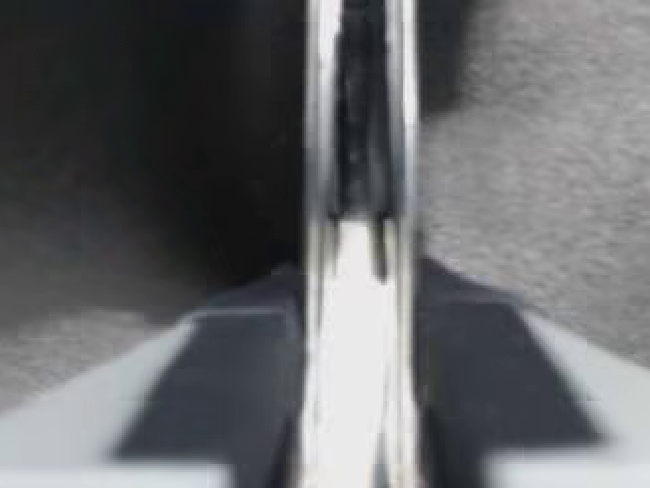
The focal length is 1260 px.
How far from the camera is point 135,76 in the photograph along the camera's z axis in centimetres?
14.5

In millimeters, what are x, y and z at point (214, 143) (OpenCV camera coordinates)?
(-13, -12, 151)

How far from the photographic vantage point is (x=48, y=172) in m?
0.15

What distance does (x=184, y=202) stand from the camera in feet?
0.51

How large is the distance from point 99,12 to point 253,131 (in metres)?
0.02

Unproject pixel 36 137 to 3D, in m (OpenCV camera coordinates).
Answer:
(-0.033, -0.012, 0.147)

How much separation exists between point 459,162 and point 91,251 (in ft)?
0.15

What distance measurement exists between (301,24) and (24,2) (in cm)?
3.1

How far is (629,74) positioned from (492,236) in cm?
2.7

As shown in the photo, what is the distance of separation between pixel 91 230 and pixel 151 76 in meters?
0.02

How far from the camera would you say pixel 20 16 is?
5.47 inches

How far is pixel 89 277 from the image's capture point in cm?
15.8

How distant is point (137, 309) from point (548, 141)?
0.06 m

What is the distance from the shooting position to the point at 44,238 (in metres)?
0.15

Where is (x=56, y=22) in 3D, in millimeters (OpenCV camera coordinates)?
(-30, -24, 140)

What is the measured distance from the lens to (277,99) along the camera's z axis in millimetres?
150

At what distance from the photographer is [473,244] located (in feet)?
0.55

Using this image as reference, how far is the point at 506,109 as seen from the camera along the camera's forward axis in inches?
6.15
